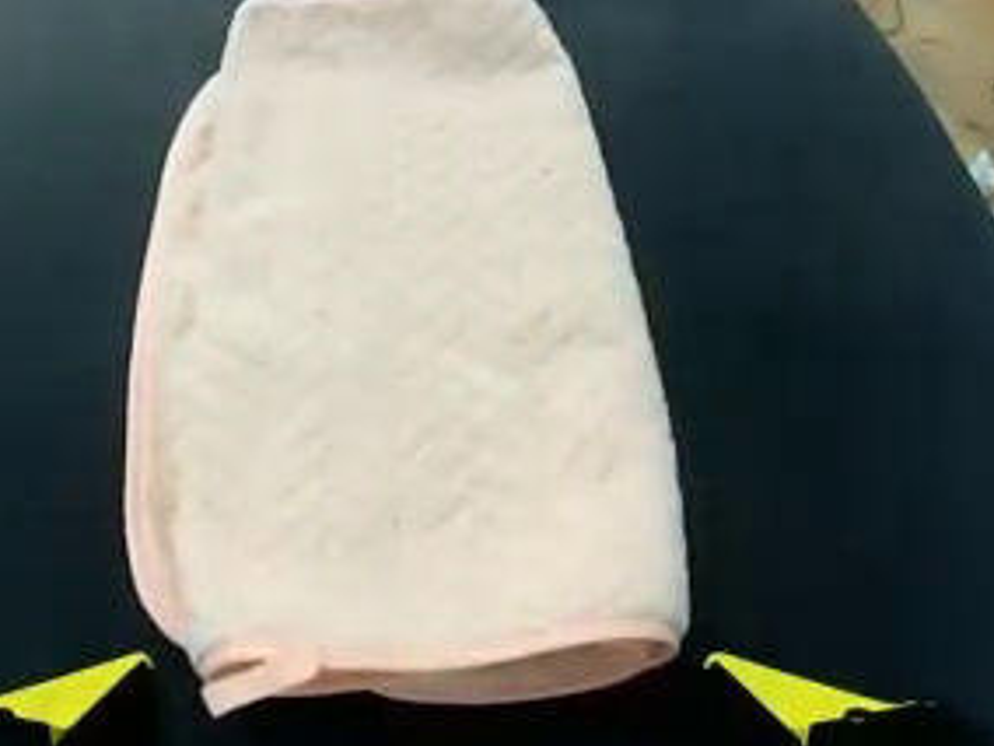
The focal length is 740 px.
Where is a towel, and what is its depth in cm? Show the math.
Pixel: (397, 344)
Opposite edges: (129, 367), (649, 326)
Size in pixels = sqrt((649 - 129)**2 + (367 - 326)**2) = 522 px
True size ~ 21.3 cm
Depth = focal length * true size / size in pixels = 740 * 21.3 / 522 = 30.2 cm
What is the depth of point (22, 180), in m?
0.355
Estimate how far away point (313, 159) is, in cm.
32.8
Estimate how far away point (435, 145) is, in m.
0.327
